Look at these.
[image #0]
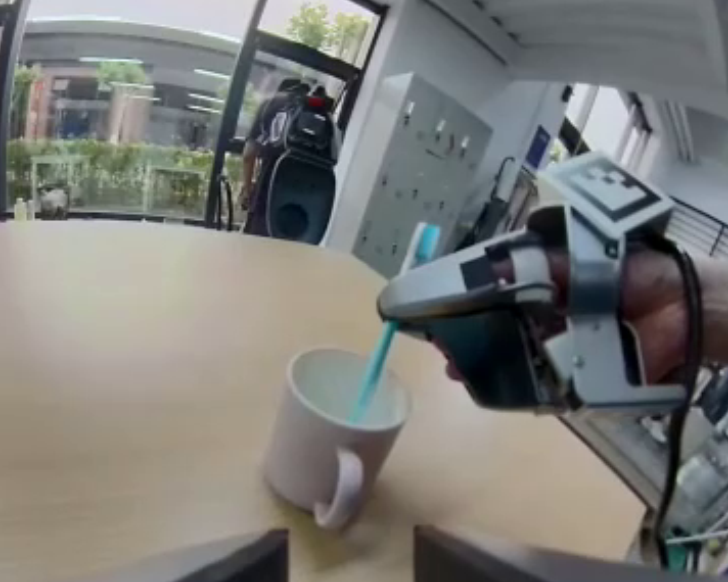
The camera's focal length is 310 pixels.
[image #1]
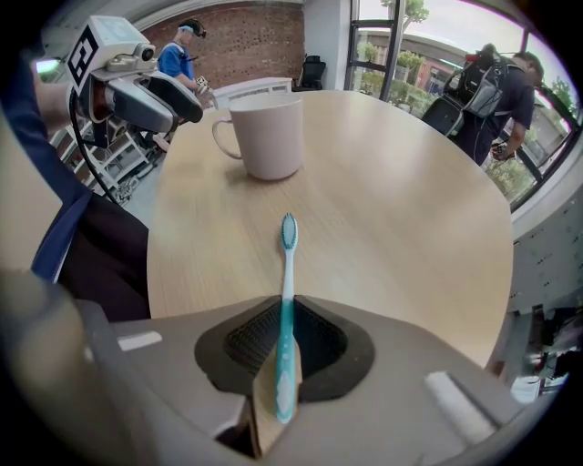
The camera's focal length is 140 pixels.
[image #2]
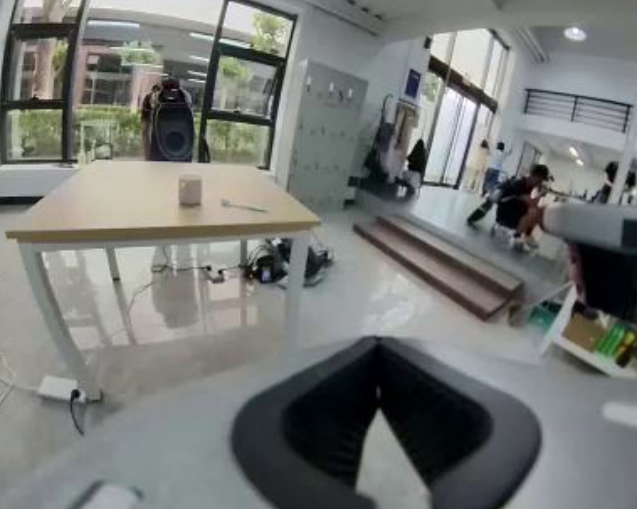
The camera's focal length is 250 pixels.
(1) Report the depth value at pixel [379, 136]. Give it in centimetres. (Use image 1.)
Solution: Around 23.8 cm.
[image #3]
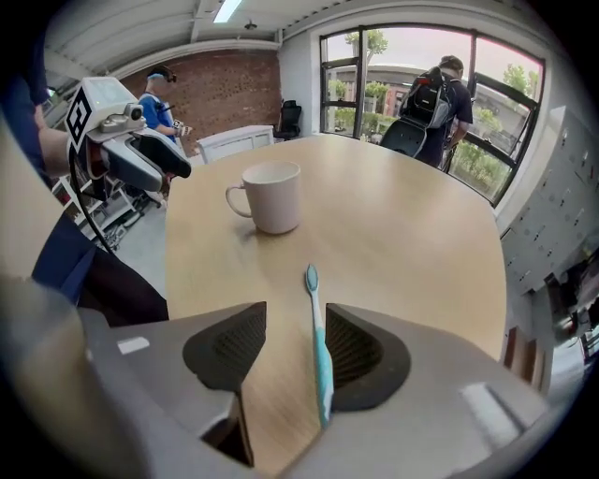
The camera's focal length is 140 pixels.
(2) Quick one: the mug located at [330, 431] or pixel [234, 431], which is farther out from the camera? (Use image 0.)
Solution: Farther: pixel [234, 431]
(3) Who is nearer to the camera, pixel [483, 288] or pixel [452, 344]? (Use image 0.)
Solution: Pixel [483, 288] is nearer.
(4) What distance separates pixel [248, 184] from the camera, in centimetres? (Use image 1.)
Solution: Pixel [248, 184] sits about 17.0 cm away.
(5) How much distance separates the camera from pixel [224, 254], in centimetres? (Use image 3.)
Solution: Depth: 19.0 cm.
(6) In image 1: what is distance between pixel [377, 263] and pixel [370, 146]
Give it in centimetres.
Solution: It comes to 22.3 cm.
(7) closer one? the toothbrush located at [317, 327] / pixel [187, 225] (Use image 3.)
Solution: the toothbrush located at [317, 327]
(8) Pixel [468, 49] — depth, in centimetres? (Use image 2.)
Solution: 366.0 cm from the camera.
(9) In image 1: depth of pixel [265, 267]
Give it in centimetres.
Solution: Maybe 11.6 cm.
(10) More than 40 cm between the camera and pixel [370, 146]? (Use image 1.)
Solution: No.
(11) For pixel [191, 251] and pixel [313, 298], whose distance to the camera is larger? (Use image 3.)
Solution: I think pixel [191, 251].
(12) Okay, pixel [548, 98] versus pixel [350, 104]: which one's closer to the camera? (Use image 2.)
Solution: Pixel [350, 104] is closer.
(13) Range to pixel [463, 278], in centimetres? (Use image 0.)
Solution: 17.7 cm from the camera.
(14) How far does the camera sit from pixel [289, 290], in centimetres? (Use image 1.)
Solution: 11.4 cm from the camera.
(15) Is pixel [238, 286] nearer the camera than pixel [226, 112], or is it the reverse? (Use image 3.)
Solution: Pixel [238, 286] is closer.
